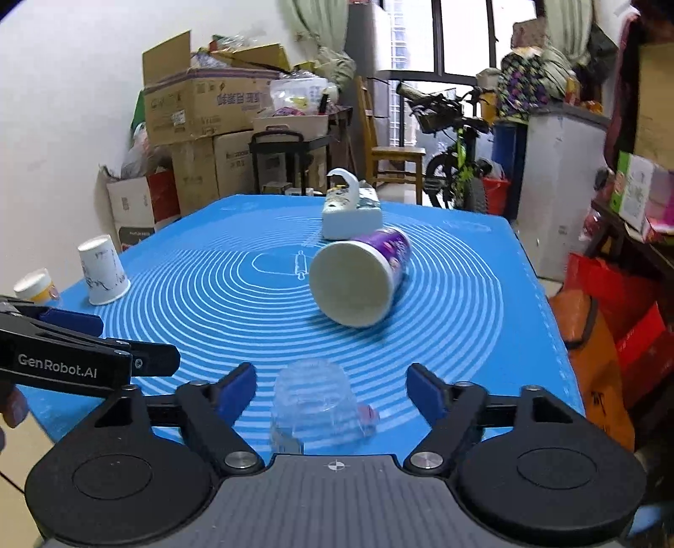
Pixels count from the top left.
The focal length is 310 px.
Find the distance between the spot at pixel [314, 403] and the camera. Roughly is fine.
Answer: 169mm
What's the depth of the spot at pixel [376, 87] in this frame? Roughly is fine.
Answer: 2073mm
What's the 3D distance the spot at pixel [130, 222] to the spot at pixel [603, 318]? Roughly is fine.
Answer: 1643mm
Not the pixel distance, the real one: how far is the spot at pixel [314, 403] from the spot at pixel [342, 151]? Roughly is fine.
Answer: 2004mm
